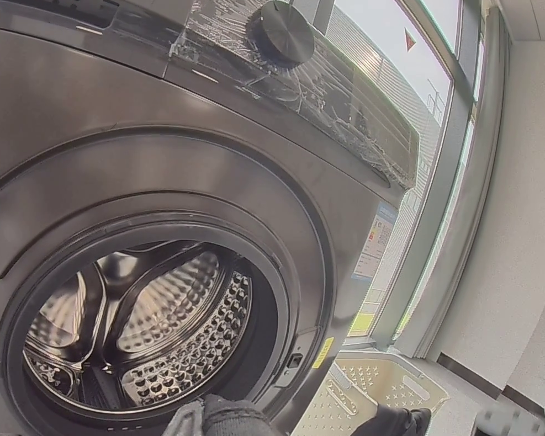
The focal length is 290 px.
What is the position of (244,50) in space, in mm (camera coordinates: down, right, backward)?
(-134, -17, -215)

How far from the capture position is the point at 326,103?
28.0 centimetres

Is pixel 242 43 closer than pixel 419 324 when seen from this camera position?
Yes

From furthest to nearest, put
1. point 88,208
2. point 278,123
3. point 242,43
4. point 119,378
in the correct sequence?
point 119,378 → point 278,123 → point 242,43 → point 88,208

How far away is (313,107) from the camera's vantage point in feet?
0.884

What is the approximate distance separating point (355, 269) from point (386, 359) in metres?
0.687

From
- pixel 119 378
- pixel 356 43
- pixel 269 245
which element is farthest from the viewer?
pixel 356 43

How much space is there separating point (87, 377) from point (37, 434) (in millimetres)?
304

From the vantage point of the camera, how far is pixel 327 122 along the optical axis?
28.6cm

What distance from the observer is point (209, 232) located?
0.246 m

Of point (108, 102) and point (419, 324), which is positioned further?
point (419, 324)

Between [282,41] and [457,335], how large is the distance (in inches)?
98.08

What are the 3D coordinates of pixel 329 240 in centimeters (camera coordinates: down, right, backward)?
(2.6, 6.8, -34.6)

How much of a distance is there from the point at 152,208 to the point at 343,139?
0.684ft

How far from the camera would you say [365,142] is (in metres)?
0.328

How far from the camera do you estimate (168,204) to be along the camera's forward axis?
223 millimetres

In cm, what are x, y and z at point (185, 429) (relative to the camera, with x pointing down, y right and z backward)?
(5.5, -2.0, -5.9)

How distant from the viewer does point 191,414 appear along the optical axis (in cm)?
6.7

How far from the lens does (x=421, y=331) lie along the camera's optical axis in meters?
1.969

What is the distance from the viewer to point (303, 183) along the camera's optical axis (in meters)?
0.296

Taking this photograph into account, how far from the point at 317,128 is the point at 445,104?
2.194 meters

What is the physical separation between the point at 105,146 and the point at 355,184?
10.73 inches

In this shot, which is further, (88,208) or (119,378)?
(119,378)
